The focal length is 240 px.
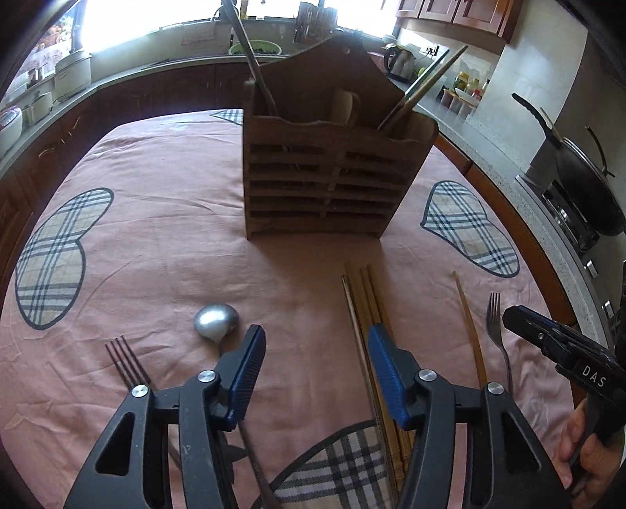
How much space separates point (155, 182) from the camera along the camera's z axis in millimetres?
257

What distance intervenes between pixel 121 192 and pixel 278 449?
344 mm

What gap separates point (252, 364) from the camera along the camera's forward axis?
0.307 ft

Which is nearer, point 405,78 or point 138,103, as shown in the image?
point 138,103

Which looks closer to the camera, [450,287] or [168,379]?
[168,379]

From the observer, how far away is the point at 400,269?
0.811 ft

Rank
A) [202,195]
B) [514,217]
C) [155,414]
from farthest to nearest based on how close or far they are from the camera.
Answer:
[514,217] → [202,195] → [155,414]

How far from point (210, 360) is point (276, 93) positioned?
8.25 inches

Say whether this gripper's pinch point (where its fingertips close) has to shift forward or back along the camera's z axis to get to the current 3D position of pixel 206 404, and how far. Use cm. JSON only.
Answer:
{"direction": "back", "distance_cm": 6.9}

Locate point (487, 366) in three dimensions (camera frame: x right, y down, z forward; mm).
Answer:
(181, 106, 194)

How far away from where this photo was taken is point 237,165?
11.87 inches

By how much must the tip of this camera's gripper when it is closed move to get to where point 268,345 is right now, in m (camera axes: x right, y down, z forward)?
(-0.037, 0.026, 0.047)

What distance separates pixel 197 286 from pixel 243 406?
5.70 inches

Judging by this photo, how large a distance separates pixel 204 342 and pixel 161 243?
11.4 cm

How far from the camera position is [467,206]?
0.36m

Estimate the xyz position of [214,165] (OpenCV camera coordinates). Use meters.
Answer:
(-0.141, -0.138, 0.293)

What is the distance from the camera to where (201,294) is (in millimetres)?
189

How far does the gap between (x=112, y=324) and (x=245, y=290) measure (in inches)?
5.14

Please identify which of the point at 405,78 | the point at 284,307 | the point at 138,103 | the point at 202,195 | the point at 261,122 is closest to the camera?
the point at 261,122

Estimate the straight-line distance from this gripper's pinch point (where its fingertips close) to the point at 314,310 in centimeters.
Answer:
7.1

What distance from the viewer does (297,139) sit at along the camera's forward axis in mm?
155

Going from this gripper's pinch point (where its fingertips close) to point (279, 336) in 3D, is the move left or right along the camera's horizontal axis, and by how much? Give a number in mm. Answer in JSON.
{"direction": "left", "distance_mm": 28}

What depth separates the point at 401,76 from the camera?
1.02 meters

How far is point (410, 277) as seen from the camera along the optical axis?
0.24 meters

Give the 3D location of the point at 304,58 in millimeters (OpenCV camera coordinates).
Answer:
(-9, -157, 132)

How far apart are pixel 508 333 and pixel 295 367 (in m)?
0.26

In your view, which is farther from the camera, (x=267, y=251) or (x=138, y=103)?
(x=138, y=103)
